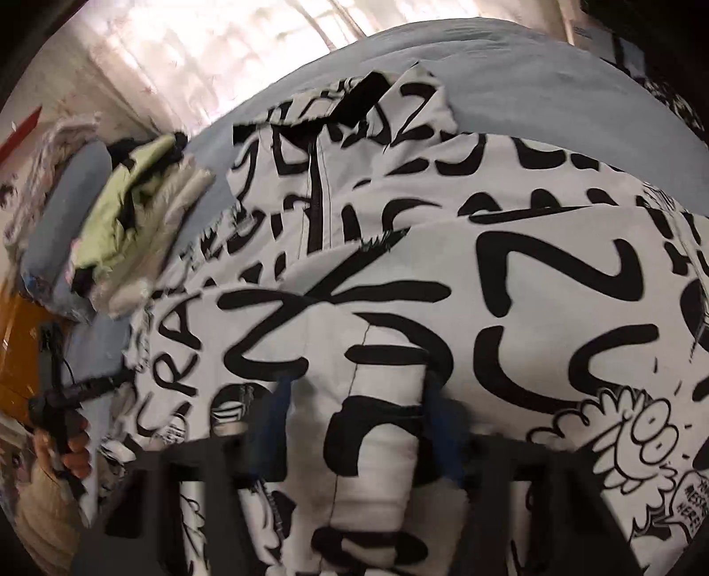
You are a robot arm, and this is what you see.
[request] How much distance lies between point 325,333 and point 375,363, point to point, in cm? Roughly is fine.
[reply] About 4 cm
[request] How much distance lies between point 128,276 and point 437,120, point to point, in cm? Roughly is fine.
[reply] About 48 cm
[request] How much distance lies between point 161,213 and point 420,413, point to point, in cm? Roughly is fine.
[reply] About 47 cm
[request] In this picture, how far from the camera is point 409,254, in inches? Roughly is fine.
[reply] About 6 in
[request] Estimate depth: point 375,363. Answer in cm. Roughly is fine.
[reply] About 12 cm
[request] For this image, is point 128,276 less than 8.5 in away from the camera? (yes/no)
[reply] No
